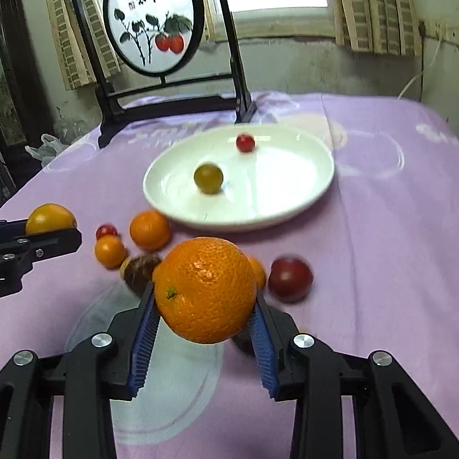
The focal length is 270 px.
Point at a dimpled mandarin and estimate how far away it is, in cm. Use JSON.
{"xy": [205, 289], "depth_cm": 9.5}
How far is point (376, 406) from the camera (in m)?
0.047
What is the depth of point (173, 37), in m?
0.440
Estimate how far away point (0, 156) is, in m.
1.508
